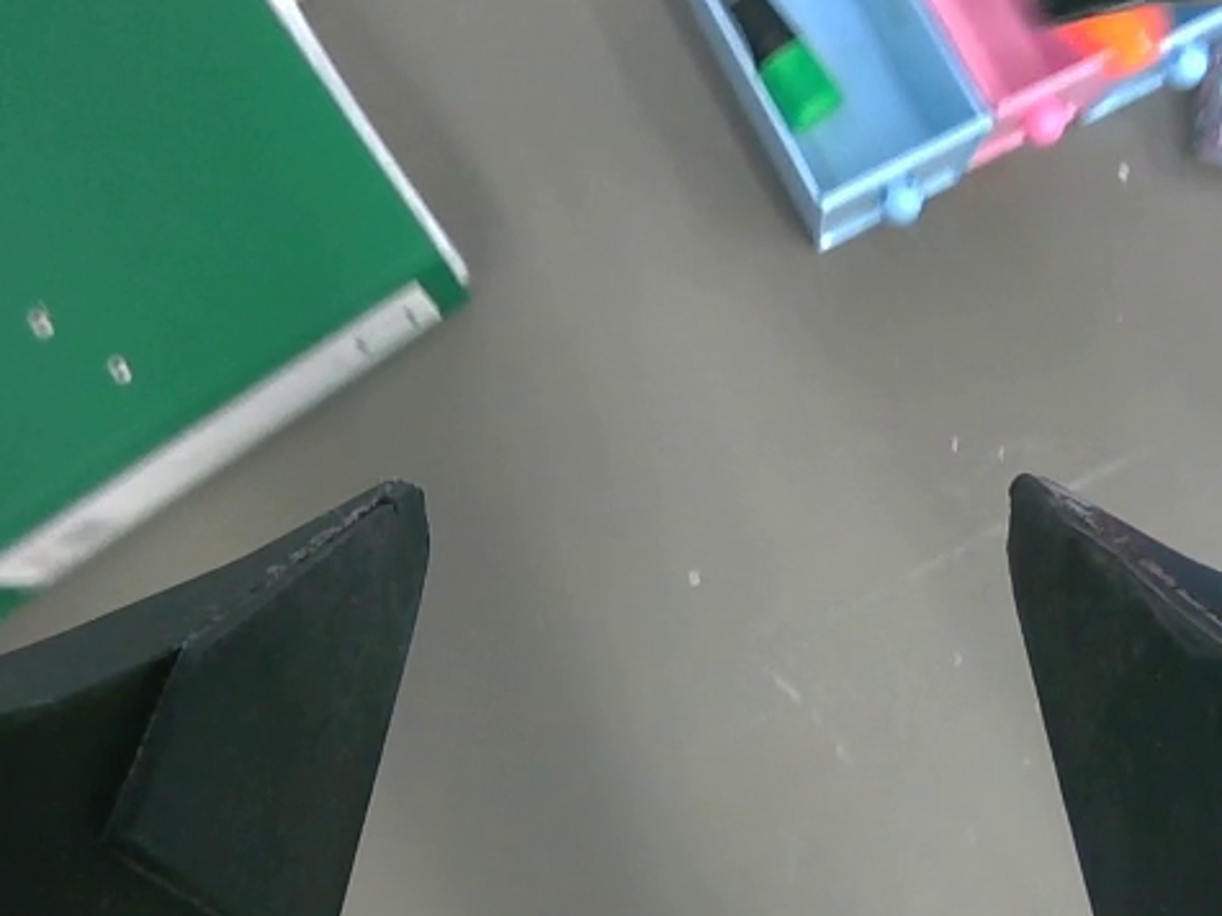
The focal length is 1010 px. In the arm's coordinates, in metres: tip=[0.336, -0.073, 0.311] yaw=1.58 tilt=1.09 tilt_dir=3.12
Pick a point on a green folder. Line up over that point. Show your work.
Green folder: pixel (145, 230)
Where the gripper would land: (681, 565)
Error right in the image: about -0.199 m
Error up in the image: about 0.117 m
Image right, in the arm's axes = (cos(yaw), sin(yaw)) = (cos(1.58), sin(1.58)) = (-0.009, 1.000)
Image up, in the arm's axes = (-sin(yaw), cos(yaw)) = (-1.000, -0.009)
Move = error right * image right + error up * image up = -0.199 * (-0.009, 1.000) + 0.117 * (-1.000, -0.009) = (-0.115, -0.200) m
Target = tip + move = (0.336, -0.073) + (-0.115, -0.200) = (0.221, -0.273) m
Length of the move = sqrt((-0.115)^2 + (-0.200)^2) = 0.231 m
Already lined up (within 0.02 m)? 0.231 >= 0.02, so no
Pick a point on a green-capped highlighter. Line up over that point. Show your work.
Green-capped highlighter: pixel (798, 78)
Where the gripper would land: (681, 565)
Error right in the image: about 0.050 m
Error up in the image: about 0.213 m
Image right, in the arm's axes = (cos(yaw), sin(yaw)) = (cos(1.58), sin(1.58)) = (-0.009, 1.000)
Image up, in the arm's axes = (-sin(yaw), cos(yaw)) = (-1.000, -0.009)
Move = error right * image right + error up * image up = 0.050 * (-0.009, 1.000) + 0.213 * (-1.000, -0.009) = (-0.213, 0.048) m
Target = tip + move = (0.336, -0.073) + (-0.213, 0.048) = (0.123, -0.025) m
Length of the move = sqrt((-0.213)^2 + 0.048^2) = 0.218 m
Already lined up (within 0.02 m)? 0.218 >= 0.02, so no
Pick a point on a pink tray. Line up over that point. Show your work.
Pink tray: pixel (1004, 65)
Where the gripper would land: (681, 565)
Error right in the image: about 0.152 m
Error up in the image: about 0.233 m
Image right, in the arm's axes = (cos(yaw), sin(yaw)) = (cos(1.58), sin(1.58)) = (-0.009, 1.000)
Image up, in the arm's axes = (-sin(yaw), cos(yaw)) = (-1.000, -0.009)
Move = error right * image right + error up * image up = 0.152 * (-0.009, 1.000) + 0.233 * (-1.000, -0.009) = (-0.234, 0.150) m
Target = tip + move = (0.336, -0.073) + (-0.234, 0.150) = (0.102, 0.077) m
Length of the move = sqrt((-0.234)^2 + 0.150^2) = 0.278 m
Already lined up (within 0.02 m)? 0.278 >= 0.02, so no
